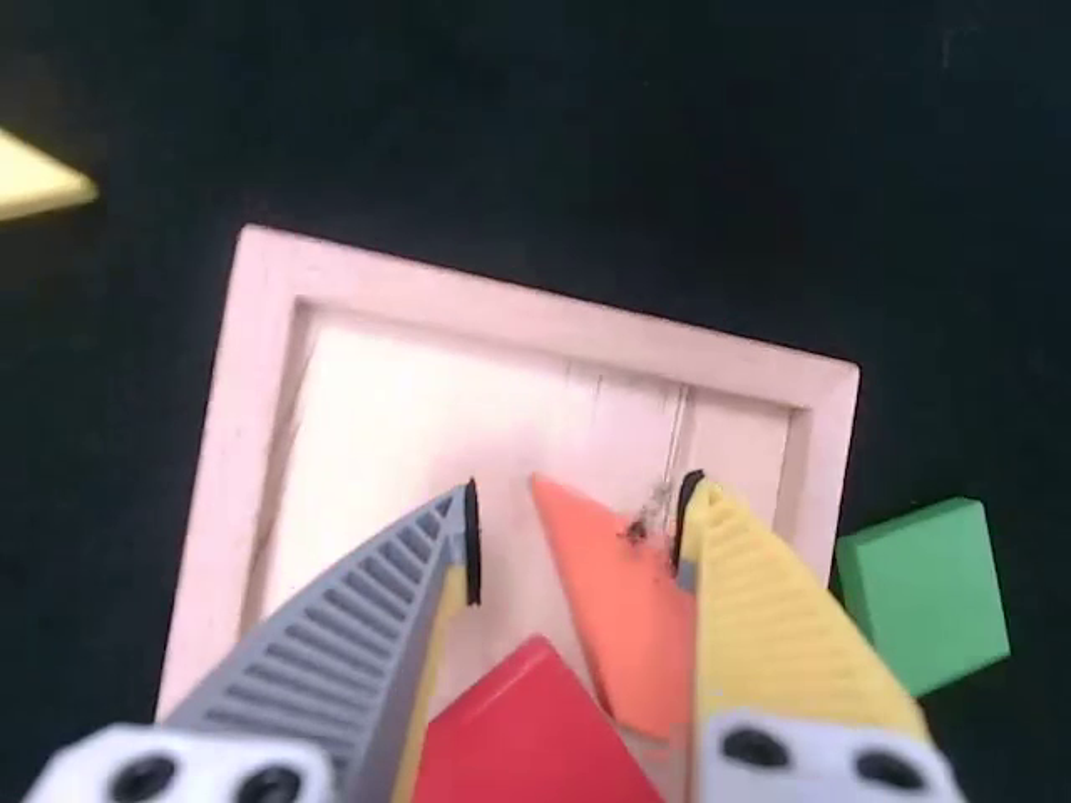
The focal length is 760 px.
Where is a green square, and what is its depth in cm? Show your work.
Pixel: (921, 586)
Edges: (898, 518), (955, 682)
Size in the image = √((955 − 898)² + (682 − 518)²) = 174 px
Real size ≈ 3.8 cm
Depth = focal length × real size ÷ size in the image = 760 × 3.8 ÷ 174 = 16.6 cm
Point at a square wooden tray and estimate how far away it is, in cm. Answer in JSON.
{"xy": [553, 311], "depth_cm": 14.5}
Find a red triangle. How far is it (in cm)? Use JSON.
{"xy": [527, 736], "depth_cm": 13.9}
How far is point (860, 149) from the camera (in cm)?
17.3
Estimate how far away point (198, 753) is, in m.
0.072
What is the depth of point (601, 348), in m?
0.148
